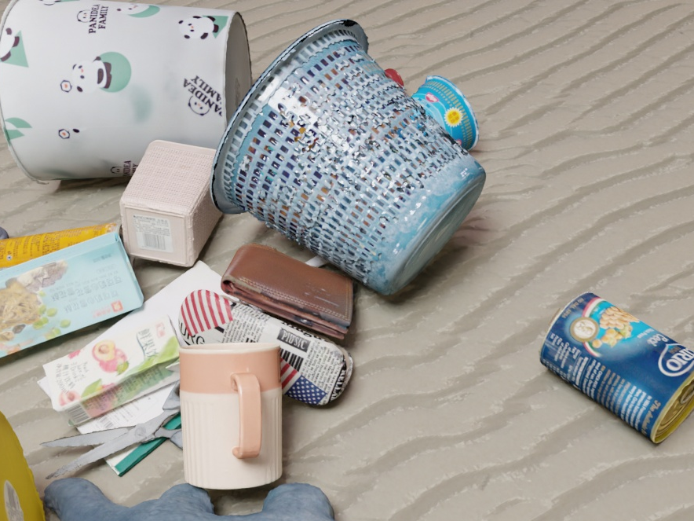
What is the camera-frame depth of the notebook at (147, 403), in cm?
70.2
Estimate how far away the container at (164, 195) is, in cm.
78.4
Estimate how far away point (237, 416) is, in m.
0.522
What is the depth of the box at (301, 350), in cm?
63.9
